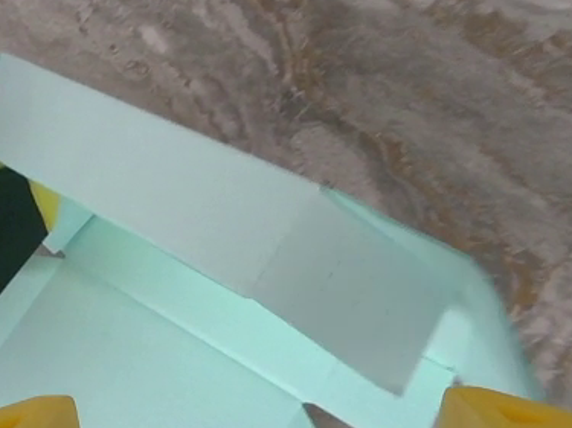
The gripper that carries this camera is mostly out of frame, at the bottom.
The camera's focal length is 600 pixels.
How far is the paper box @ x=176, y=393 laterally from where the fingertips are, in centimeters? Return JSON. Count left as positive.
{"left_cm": 3.3}
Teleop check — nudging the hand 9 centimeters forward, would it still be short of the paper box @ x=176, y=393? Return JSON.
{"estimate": true}
